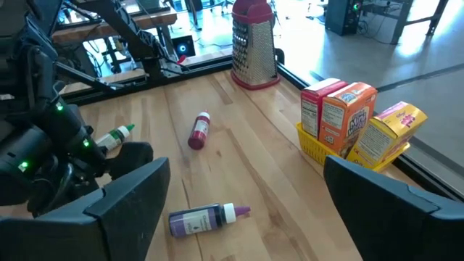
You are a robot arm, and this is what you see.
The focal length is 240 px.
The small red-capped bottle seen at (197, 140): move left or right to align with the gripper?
right
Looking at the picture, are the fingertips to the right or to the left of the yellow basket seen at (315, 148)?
left
